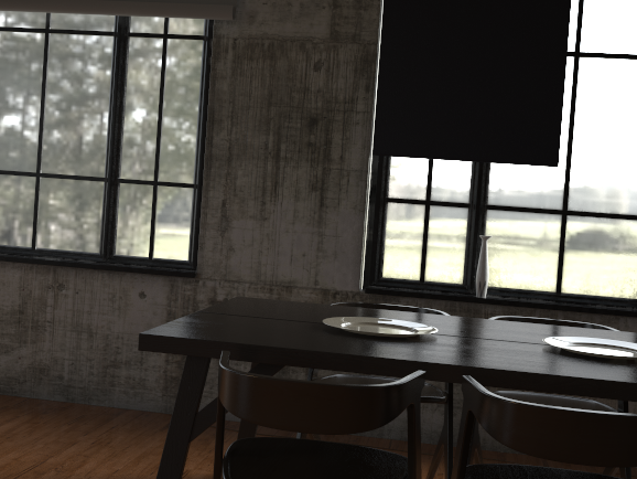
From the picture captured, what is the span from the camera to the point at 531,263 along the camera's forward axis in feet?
21.3

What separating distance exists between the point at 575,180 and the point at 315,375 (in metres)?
2.30

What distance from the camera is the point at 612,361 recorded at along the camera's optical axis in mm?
4059

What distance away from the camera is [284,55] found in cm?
661

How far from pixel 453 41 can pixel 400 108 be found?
559 millimetres

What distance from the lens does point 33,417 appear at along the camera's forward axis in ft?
21.1

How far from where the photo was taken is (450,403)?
5.21 metres

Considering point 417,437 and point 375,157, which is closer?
point 417,437

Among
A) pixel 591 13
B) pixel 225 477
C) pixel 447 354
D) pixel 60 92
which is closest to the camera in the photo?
pixel 225 477

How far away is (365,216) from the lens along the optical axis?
259 inches

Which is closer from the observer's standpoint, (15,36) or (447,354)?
(447,354)

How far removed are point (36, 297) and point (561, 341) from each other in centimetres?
400

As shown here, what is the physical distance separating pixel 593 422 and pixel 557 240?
3.52 metres

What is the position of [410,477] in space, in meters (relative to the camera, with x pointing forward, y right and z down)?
(3.57, 0.33, 0.86)

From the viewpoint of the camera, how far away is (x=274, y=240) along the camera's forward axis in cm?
666

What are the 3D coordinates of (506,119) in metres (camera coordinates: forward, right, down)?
(6.40, 1.23, -0.78)

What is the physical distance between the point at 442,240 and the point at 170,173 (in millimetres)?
1959

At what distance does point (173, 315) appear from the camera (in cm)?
680

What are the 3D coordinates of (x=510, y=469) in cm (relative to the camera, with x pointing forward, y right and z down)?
(377, 74, 88)

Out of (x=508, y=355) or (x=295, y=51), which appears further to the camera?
(x=295, y=51)

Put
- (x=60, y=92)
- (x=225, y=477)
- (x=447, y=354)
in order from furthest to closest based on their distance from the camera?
(x=60, y=92), (x=447, y=354), (x=225, y=477)

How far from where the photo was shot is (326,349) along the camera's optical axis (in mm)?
3826

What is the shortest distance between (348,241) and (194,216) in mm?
1116
